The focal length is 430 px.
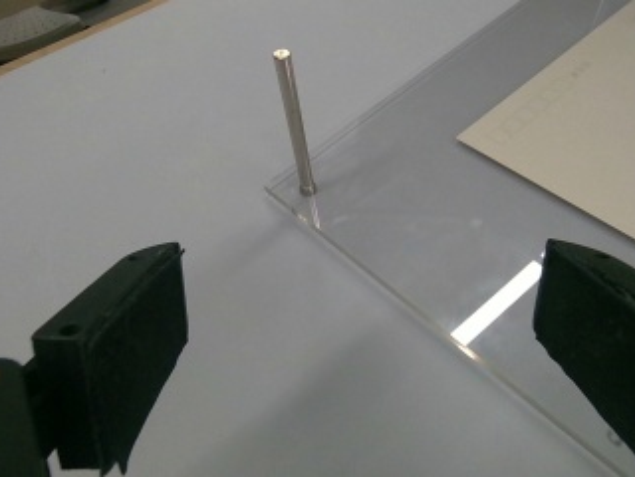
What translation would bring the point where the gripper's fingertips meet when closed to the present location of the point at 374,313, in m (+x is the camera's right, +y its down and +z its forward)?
(0.012, 0.021, 0.049)

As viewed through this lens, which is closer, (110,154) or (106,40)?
(110,154)

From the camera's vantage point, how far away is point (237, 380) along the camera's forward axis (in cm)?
15.2

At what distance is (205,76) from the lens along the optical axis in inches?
10.82

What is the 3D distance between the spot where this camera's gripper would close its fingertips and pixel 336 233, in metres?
0.075

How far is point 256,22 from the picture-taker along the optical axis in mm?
313

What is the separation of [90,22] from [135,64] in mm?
1684

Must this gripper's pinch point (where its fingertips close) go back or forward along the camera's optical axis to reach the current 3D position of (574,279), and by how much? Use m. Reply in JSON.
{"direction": "back", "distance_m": 0.031}

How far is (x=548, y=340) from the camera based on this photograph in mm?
92

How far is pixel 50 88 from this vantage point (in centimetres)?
28.3

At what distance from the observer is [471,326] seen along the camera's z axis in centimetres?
15.6

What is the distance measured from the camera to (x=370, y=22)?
0.299 meters

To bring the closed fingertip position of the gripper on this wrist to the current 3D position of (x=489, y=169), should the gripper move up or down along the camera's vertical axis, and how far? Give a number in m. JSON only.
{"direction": "up", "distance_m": 0.040}

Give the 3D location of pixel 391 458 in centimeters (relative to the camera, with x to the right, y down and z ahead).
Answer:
(2.3, 6.8, 13.2)

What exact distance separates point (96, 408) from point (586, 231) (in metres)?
0.185

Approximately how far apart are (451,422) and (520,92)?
0.605ft

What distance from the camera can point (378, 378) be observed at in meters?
0.148

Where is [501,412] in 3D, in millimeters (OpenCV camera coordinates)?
(59, 56, 137)

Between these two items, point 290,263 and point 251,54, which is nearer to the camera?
point 290,263

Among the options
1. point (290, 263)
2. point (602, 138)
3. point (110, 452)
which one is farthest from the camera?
point (602, 138)

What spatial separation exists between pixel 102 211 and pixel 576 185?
0.222m

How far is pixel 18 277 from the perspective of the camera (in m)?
0.189

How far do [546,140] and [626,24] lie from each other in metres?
0.131

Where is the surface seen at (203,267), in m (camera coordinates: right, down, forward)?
(-0.049, 0.012, 0.184)

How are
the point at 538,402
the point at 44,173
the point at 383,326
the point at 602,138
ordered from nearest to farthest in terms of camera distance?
the point at 538,402 < the point at 383,326 < the point at 602,138 < the point at 44,173

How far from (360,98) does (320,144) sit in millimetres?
44

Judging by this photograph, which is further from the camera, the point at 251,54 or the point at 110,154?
the point at 251,54
